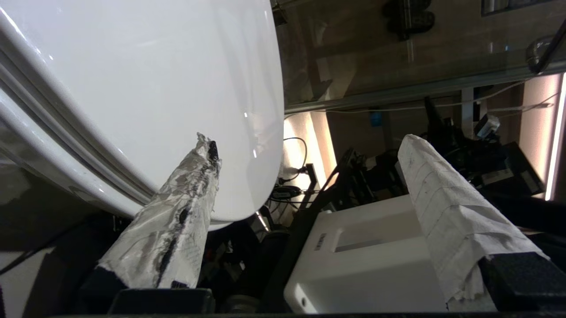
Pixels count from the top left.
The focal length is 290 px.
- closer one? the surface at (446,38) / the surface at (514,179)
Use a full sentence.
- Out of the surface at (446,38) and the surface at (514,179), closest to the camera is the surface at (514,179).
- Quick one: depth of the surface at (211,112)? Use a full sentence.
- The surface at (211,112) appears at a camera distance of 303 mm.
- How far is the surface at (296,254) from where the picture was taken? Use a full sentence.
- From the viewpoint of this photo, the surface at (296,254) is 476 mm away.
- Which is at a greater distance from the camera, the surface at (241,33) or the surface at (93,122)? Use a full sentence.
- Between the surface at (241,33) and the surface at (93,122), the one lying at greater depth is the surface at (241,33).
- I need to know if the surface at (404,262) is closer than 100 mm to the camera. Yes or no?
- No
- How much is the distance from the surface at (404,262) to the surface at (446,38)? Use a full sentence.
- The real-world distance between the surface at (404,262) and the surface at (446,38) is approximately 1342 mm.
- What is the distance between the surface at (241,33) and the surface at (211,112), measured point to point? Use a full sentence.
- The surface at (241,33) and the surface at (211,112) are 133 mm apart.
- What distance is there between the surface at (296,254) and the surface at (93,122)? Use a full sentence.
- The direct distance between the surface at (296,254) and the surface at (93,122) works out to 373 mm.
